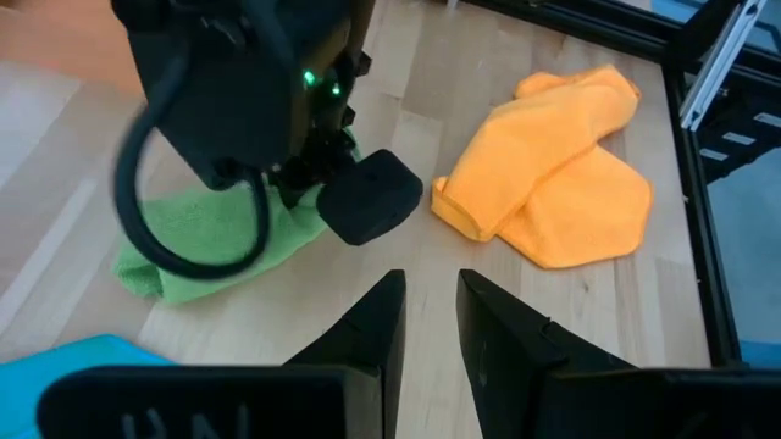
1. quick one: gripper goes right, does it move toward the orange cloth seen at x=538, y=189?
yes
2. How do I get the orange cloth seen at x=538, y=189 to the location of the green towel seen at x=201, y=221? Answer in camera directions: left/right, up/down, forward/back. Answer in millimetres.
290 left, then 30 down, then 50 back
